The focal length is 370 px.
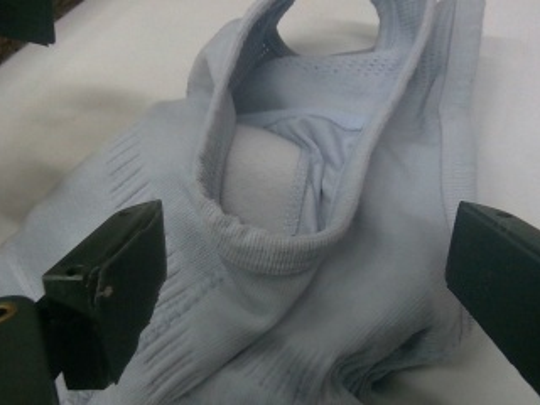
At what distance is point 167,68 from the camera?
0.280 meters

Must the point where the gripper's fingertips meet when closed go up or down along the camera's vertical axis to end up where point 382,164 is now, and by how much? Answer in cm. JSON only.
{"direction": "up", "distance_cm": 2.2}

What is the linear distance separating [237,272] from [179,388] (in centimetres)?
4.1

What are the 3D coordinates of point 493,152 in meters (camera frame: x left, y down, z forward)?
(-0.114, -0.025, 0.186)

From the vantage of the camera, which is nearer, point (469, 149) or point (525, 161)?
point (469, 149)

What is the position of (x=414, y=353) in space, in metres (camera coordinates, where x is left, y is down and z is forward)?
(-0.048, 0.051, 0.122)

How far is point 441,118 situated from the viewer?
0.530 ft

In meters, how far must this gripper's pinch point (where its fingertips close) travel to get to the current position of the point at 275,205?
0.019

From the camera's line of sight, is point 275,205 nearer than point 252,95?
Yes

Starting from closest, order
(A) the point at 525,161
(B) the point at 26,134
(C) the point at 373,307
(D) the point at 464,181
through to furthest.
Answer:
(C) the point at 373,307, (D) the point at 464,181, (A) the point at 525,161, (B) the point at 26,134

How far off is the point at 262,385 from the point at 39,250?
0.098 metres

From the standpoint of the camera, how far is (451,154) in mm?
144

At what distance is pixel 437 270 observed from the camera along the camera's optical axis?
11.7 cm

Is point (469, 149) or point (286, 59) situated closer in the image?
point (469, 149)

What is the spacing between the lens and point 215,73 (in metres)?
0.140

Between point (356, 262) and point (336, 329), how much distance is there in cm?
2.4

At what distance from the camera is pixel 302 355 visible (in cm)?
11.0

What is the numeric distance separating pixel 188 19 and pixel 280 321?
0.951 feet

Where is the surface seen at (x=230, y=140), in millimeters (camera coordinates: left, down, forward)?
(15, -23, 137)

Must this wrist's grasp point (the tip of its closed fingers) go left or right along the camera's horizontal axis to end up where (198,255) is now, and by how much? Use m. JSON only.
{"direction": "left", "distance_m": 0.032}

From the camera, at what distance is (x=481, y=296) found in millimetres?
82

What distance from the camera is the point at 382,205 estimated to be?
0.135m

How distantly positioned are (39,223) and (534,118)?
24.1 cm

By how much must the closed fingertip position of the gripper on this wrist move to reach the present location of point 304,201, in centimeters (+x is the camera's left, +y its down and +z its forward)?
(-0.4, -0.7, 1.9)

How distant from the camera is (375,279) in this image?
118mm

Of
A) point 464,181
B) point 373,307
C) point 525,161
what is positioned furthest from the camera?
point 525,161

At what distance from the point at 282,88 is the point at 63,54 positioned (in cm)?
24.1
